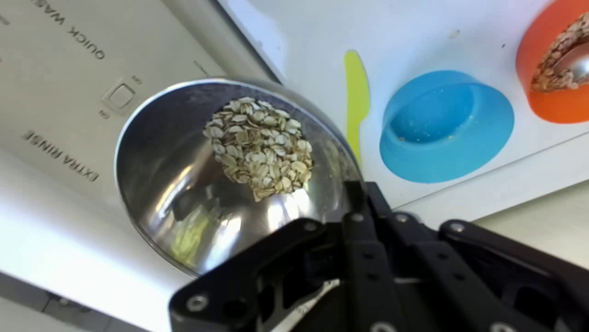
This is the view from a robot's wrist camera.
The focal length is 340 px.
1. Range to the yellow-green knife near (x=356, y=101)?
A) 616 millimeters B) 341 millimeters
B) 341 millimeters
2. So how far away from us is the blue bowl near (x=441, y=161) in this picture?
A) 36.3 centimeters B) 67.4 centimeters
A) 36.3 centimeters
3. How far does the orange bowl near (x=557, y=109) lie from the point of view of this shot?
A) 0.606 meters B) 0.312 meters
B) 0.312 meters
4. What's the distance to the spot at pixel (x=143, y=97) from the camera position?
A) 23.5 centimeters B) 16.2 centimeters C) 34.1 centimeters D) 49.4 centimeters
A) 23.5 centimeters
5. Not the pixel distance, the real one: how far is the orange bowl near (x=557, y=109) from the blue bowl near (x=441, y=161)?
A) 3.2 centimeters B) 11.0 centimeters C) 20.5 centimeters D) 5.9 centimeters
B) 11.0 centimeters
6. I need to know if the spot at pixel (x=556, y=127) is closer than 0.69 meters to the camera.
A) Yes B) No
A) Yes
